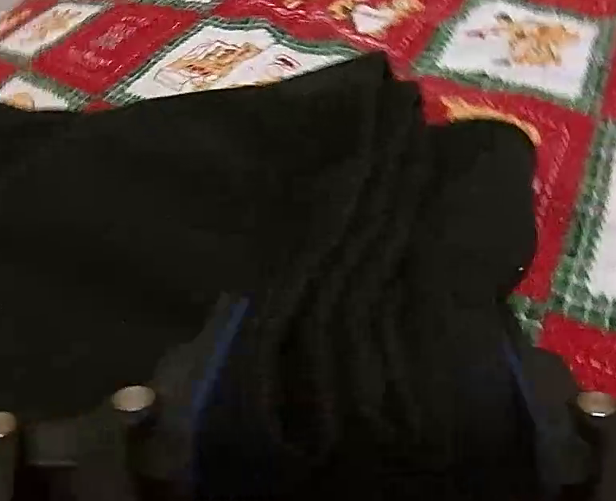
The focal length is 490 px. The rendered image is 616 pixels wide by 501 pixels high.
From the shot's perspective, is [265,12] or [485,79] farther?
[265,12]

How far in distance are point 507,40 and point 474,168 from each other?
0.383 ft

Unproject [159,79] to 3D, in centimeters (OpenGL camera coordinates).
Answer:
(-8.3, 9.0, -24.8)

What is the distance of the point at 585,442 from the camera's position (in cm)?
6.8

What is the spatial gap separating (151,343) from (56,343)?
0.032 meters

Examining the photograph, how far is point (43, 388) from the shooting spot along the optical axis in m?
0.126

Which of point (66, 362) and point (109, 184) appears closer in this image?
point (66, 362)

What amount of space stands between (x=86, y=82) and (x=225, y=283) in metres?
0.197

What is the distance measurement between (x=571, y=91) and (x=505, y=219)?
9.7 centimetres

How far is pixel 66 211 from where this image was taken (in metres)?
0.152

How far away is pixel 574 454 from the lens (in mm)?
66

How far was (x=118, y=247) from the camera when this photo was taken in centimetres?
14.4

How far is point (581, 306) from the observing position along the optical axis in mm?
133

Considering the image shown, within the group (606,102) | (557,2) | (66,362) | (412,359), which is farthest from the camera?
(557,2)

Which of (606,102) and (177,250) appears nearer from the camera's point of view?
(177,250)

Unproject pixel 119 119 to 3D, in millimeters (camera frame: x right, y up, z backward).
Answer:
(-71, 46, -168)

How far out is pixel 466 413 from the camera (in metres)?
0.094

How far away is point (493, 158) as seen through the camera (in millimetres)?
150

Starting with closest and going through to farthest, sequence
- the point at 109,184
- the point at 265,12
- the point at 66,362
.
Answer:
the point at 66,362 → the point at 109,184 → the point at 265,12

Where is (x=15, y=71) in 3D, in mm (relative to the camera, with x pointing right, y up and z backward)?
(-213, 116, -287)

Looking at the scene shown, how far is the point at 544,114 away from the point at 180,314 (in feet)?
0.529

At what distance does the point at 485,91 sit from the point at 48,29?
0.332 m

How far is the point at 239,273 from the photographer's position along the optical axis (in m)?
0.136
